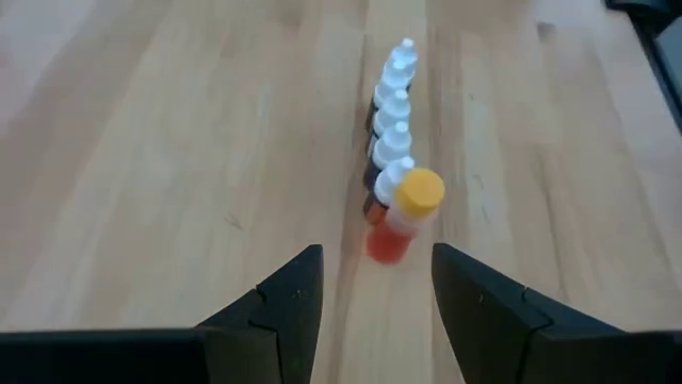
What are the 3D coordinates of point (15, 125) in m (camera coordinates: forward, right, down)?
(0.186, -0.179, -0.038)

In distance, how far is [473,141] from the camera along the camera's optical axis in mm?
220

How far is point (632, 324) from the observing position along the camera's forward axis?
0.18 meters

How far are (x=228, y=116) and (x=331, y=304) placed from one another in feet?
0.41

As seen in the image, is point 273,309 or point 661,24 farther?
point 661,24

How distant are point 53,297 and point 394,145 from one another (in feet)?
0.55

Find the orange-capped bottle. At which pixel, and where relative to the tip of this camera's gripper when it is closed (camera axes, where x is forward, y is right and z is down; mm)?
[400, 218], offset (23, 12, -10)

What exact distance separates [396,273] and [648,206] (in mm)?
171

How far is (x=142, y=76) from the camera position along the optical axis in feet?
0.69

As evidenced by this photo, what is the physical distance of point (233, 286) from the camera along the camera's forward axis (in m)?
0.16

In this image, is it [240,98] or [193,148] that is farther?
[240,98]

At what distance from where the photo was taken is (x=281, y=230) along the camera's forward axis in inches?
6.97

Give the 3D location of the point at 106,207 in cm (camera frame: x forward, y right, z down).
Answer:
(17.1, -11.9, 0.6)

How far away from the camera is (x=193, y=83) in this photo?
0.21m

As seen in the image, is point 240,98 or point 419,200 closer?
point 419,200

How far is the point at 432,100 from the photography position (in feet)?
0.76

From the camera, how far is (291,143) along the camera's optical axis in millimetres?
202

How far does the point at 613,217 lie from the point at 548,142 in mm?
59
